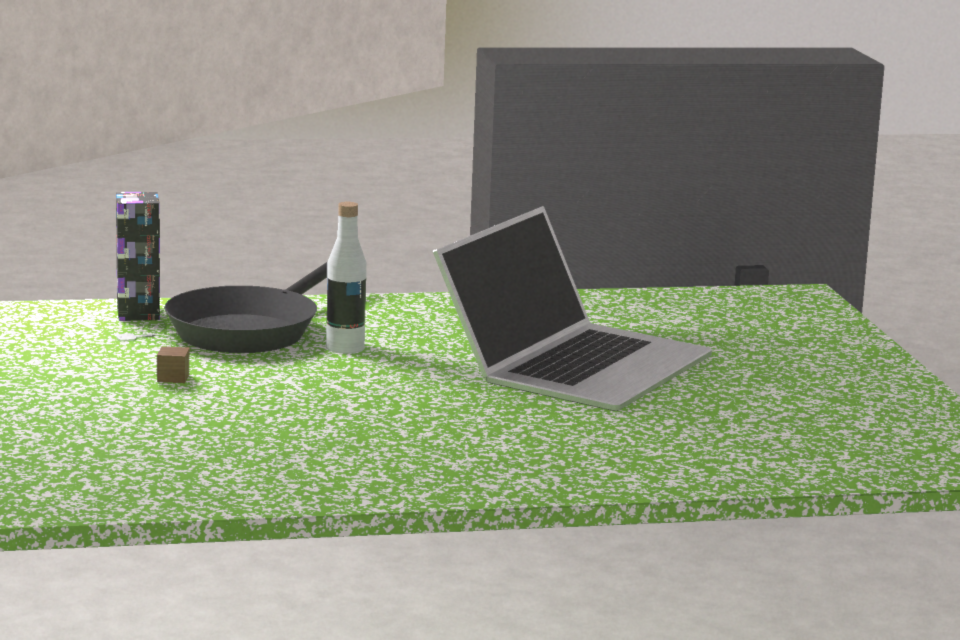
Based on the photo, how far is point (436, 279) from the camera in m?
6.560

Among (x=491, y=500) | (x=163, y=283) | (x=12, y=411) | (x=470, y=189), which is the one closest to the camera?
(x=491, y=500)

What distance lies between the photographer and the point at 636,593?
4.505 meters

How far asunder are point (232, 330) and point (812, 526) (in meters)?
1.815

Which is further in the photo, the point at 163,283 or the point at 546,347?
the point at 163,283

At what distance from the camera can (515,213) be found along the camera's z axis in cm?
494.0

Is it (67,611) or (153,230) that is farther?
(67,611)

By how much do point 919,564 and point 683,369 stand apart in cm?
139.9

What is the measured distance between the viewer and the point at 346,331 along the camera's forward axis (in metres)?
3.526

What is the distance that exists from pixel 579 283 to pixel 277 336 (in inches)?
62.81

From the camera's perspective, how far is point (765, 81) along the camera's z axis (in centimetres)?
496.3

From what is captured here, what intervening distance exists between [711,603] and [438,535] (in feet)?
2.020

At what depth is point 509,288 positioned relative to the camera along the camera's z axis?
353.9cm

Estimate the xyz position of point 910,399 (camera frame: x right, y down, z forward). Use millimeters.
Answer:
(646, 119, 3427)

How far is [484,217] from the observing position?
4982mm

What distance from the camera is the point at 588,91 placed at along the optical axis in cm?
489.0

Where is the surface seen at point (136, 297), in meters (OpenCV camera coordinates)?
(-0.548, -0.036, 3.645)
